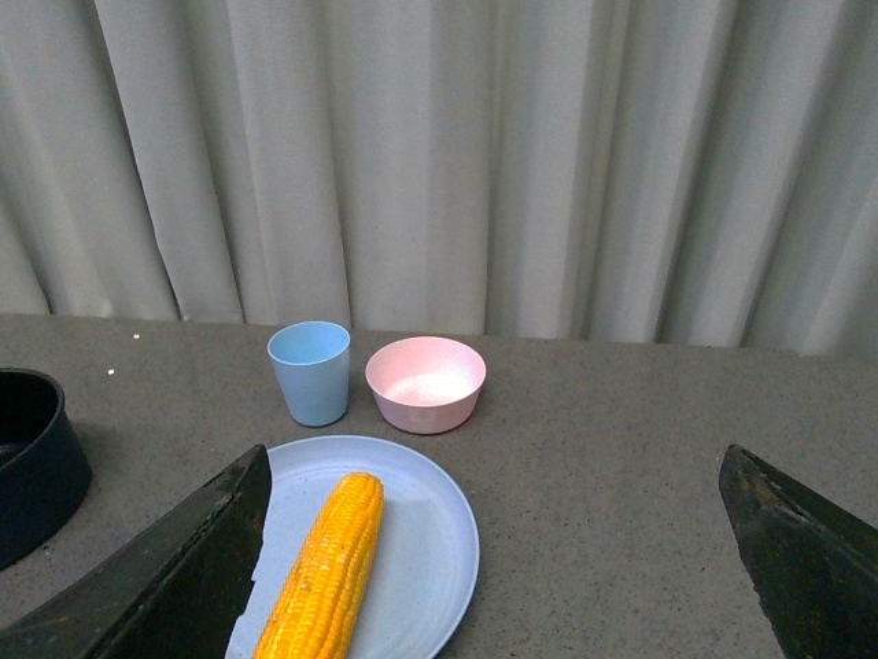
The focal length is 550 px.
The corn near [312, 618] is at a depth of 0.312 m.
The planar move that aligns the end effector with the corn near [312, 618] is 0.082 m to the left and 0.227 m down.
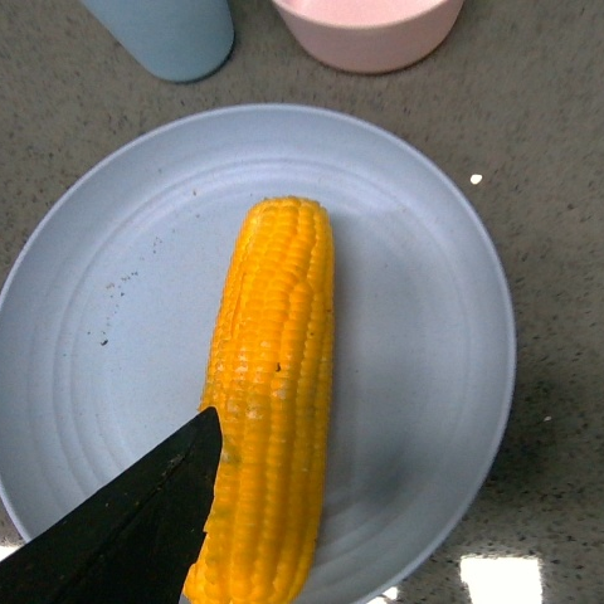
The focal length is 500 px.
The corn near [268, 376] is at a depth of 0.177 m.
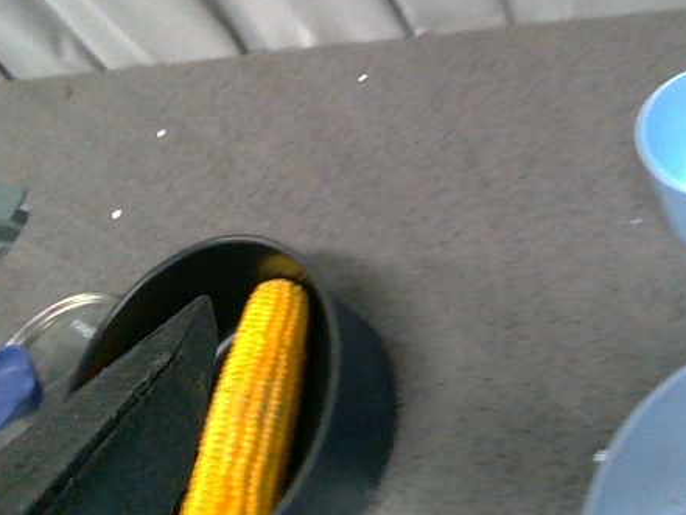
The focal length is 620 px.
The corn near [235, 486] is at a depth of 0.304 m.
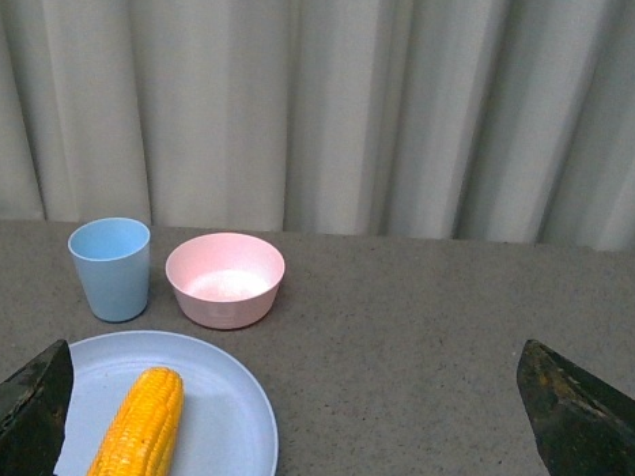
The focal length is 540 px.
The blue plate near [226, 456] is at a depth of 0.398 m.
